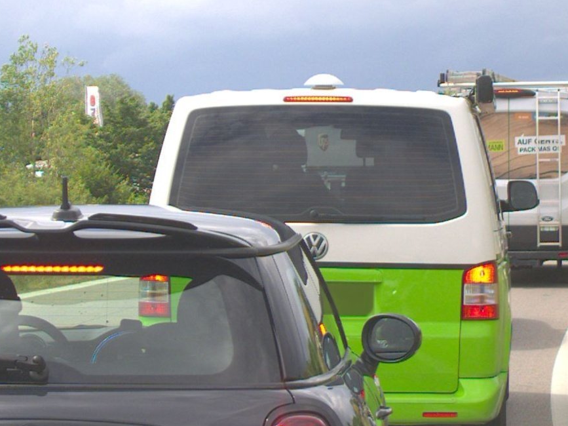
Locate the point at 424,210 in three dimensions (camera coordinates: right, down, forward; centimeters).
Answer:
(68, -1, 1095)

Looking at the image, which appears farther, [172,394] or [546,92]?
[546,92]

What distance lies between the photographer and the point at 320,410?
5.33 meters

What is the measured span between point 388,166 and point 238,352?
18.1 feet

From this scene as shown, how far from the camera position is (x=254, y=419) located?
5.33m

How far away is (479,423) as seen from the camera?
10.8 metres

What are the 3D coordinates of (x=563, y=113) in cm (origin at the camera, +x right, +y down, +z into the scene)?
(348, -122, 2801)

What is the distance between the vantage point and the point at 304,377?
5291mm

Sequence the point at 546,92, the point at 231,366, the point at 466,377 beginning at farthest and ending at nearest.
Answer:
the point at 546,92 → the point at 466,377 → the point at 231,366

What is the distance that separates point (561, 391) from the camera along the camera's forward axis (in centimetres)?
1567

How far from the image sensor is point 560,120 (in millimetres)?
27760

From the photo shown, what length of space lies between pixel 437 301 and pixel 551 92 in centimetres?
1751

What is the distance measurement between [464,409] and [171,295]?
557 centimetres

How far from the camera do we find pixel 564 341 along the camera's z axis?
1979 centimetres

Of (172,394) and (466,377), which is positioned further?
(466,377)

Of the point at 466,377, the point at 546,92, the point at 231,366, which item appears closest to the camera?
the point at 231,366

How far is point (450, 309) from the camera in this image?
10.8 m

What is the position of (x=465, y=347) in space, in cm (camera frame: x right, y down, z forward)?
(86, 64, 1070)

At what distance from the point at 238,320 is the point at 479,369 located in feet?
18.3

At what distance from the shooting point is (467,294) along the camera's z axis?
10.8 meters

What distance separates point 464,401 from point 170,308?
221 inches

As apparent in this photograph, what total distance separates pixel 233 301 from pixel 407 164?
18.8 ft

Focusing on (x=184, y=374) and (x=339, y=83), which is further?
(x=339, y=83)
